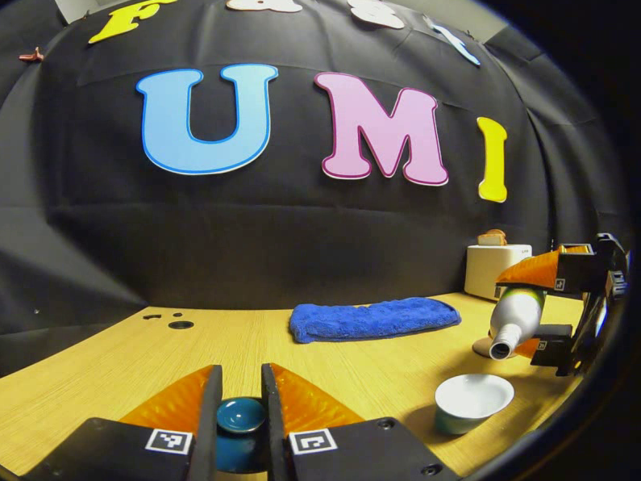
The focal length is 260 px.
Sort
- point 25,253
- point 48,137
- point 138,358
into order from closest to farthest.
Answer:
point 138,358
point 25,253
point 48,137

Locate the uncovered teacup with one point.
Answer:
(473, 403)

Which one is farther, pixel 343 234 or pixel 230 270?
pixel 343 234

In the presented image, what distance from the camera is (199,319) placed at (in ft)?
1.640

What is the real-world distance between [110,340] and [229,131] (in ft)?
1.788

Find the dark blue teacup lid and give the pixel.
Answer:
[242,419]

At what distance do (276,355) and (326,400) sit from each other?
12.05 inches

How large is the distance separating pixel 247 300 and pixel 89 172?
540 millimetres

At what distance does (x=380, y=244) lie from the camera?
0.644 meters

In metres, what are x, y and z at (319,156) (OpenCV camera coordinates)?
(0.008, -0.218, 0.569)

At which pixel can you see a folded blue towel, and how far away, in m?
(372, 319), 0.488 m

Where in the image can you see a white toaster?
(496, 268)

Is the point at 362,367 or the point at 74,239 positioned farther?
the point at 74,239

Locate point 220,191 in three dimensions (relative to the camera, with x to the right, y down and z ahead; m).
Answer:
(-0.212, -0.124, 0.521)

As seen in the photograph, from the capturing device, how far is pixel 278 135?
1.758 ft

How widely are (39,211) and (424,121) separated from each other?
1.073 meters

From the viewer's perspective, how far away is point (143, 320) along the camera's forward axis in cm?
43.5

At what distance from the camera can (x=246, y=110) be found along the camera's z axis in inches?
19.81

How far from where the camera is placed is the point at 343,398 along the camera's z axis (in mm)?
247

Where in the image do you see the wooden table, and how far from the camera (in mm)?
(114,373), 206 mm

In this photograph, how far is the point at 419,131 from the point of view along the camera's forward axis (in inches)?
24.40

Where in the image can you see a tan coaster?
(480, 347)

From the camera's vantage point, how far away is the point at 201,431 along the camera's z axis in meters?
0.059
